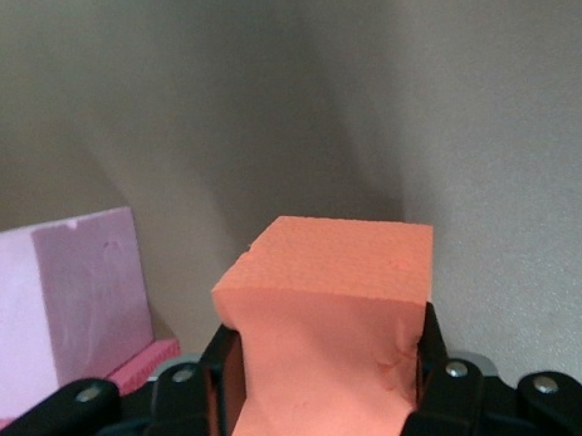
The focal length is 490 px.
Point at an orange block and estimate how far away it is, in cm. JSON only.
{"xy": [324, 299], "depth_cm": 12.6}
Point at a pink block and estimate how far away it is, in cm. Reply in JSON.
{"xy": [53, 299], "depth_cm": 16.8}
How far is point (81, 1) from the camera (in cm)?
22.7
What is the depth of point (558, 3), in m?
0.203
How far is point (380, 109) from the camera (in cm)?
21.2
